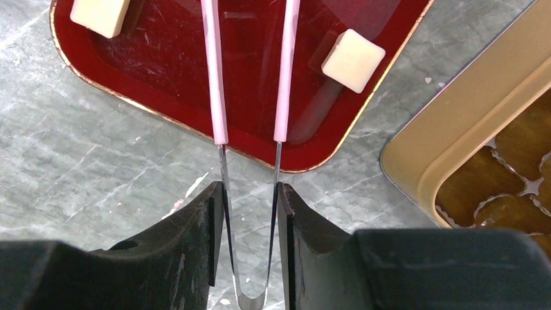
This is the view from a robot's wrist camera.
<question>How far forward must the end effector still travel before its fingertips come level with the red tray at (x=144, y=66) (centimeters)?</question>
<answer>6.8 centimeters</answer>
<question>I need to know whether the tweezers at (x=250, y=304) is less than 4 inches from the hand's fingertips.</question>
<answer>No</answer>
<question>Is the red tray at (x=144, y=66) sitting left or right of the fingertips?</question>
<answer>Left</answer>
